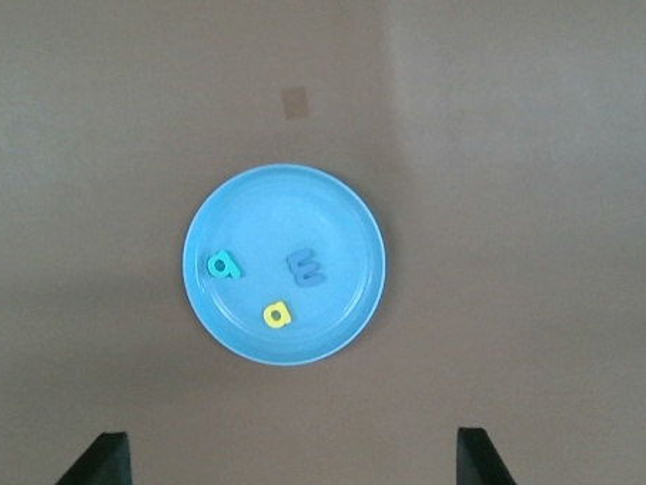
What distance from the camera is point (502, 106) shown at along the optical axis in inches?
21.41

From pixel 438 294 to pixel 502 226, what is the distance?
0.312 ft

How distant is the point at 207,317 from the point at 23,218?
0.214 meters

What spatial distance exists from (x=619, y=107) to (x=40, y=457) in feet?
2.294

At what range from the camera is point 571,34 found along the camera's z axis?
0.535 metres

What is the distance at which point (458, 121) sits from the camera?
0.546 metres

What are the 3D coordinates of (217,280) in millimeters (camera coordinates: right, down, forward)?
(-106, 38, 559)

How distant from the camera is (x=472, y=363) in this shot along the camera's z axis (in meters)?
0.573

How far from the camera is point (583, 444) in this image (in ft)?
1.906

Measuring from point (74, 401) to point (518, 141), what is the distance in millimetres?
529

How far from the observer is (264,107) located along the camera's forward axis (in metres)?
0.547

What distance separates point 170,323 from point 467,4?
0.436m

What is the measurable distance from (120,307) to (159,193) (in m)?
0.125

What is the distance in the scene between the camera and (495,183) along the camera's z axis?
552 millimetres

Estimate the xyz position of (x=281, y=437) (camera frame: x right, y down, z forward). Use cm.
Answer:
(-4.3, 20.4, 58.4)

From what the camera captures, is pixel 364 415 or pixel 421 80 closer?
pixel 421 80

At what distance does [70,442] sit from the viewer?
23.15 inches

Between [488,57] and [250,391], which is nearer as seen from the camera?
[488,57]

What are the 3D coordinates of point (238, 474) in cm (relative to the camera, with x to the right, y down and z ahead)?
(-8.9, 24.6, 59.0)

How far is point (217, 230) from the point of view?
551mm

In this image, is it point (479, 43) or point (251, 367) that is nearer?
point (479, 43)
